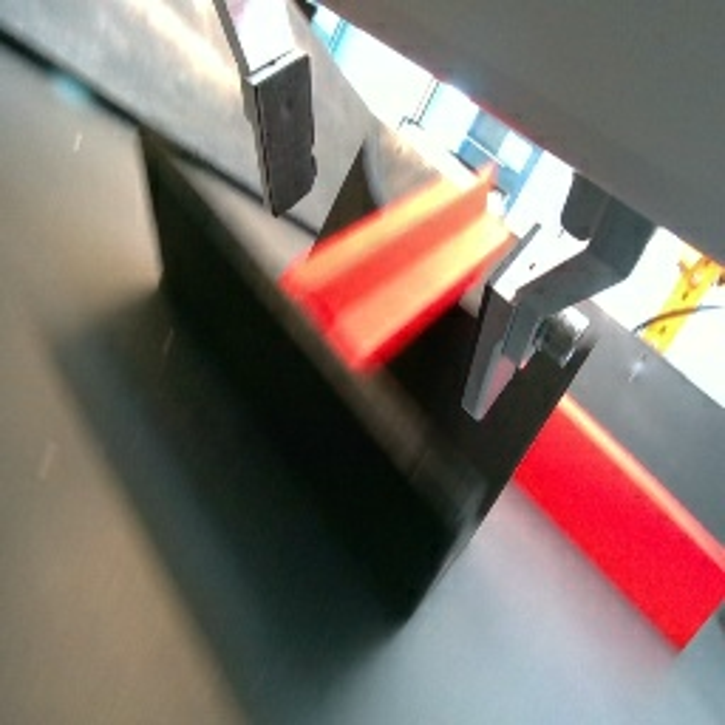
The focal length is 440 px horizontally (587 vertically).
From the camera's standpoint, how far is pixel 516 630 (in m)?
0.15

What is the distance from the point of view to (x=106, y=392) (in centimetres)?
10.1

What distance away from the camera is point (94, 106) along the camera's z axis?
10.55 inches

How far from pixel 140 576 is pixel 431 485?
2.11 inches

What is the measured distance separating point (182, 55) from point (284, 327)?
1.017 feet

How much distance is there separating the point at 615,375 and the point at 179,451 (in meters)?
0.56

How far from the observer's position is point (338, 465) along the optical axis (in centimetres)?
10.7

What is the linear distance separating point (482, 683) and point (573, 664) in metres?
0.07

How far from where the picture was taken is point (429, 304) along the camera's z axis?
140mm

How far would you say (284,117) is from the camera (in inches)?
6.22

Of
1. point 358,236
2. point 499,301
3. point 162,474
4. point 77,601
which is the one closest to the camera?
point 77,601

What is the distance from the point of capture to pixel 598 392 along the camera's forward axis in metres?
0.54

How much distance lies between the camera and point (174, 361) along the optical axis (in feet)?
0.42

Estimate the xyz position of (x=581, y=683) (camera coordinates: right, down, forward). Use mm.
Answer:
(80, 85, 153)

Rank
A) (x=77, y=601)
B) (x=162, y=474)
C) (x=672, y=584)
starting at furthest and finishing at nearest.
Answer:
(x=672, y=584) → (x=162, y=474) → (x=77, y=601)

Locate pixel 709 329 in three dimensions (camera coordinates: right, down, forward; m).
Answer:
(0.845, -0.058, 1.042)

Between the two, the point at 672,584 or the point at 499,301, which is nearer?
the point at 499,301

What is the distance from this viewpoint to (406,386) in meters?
0.19

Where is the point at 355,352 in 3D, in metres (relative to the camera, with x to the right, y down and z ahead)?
(0.000, -0.002, 0.121)

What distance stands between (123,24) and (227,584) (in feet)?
1.03

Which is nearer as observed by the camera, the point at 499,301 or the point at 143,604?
the point at 143,604

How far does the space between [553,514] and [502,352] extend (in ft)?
0.66

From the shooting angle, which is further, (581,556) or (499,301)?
(581,556)
